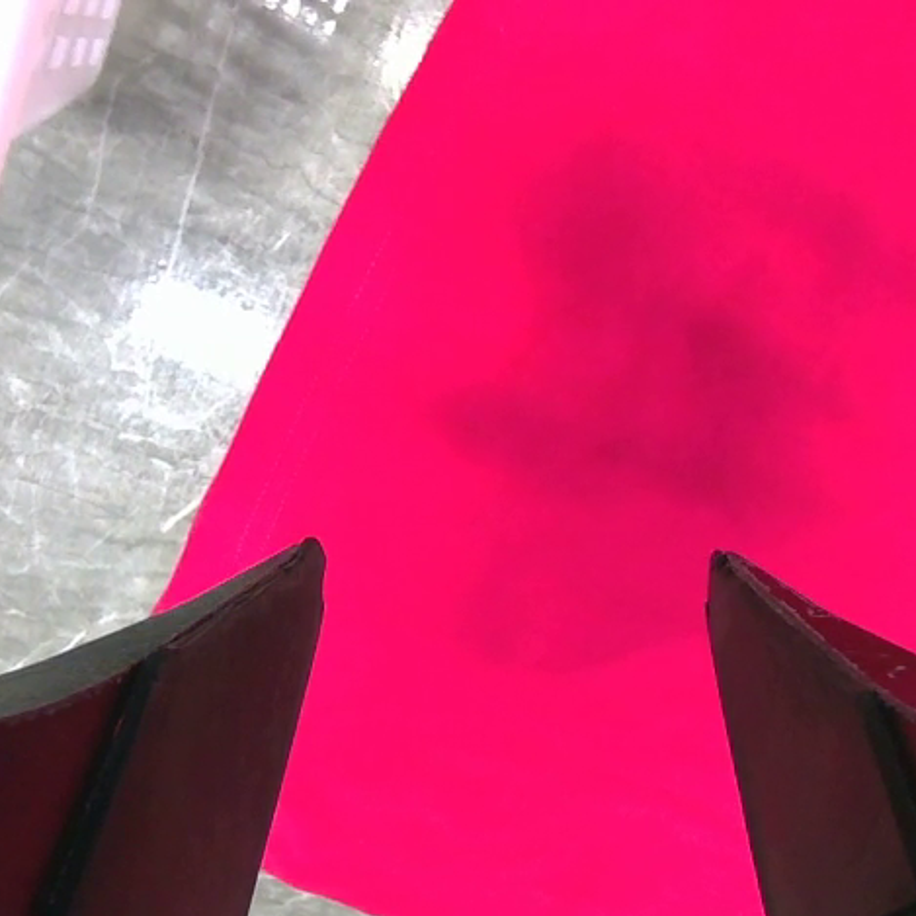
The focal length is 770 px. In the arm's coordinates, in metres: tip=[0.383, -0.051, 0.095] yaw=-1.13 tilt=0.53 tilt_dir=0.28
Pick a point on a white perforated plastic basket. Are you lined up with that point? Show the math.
White perforated plastic basket: at (6, 63)
Going straight down, the gripper lands at: (499, 436)
Gap right in the picture ≈ -0.064 m
Gap up in the picture ≈ 0.083 m
Picture right, in the arm's axes = (cos(yaw), sin(yaw)) = (cos(-1.13), sin(-1.13)) = (0.427, -0.904)
Picture up, in the arm's axes = (-sin(yaw), cos(yaw)) = (0.904, 0.427)
Move = gap right × picture right + gap up × picture up = -0.064 × (0.427, -0.904) + 0.083 × (0.904, 0.427) = (0.048, 0.093) m
Goal = tip + move = (0.383, -0.051) + (0.048, 0.093) = (0.431, 0.042) m
Distance to move = √(0.048² + 0.093²) = 0.105 m
Lined up (within 0.02 m)? 0.105 ≥ 0.02, so no
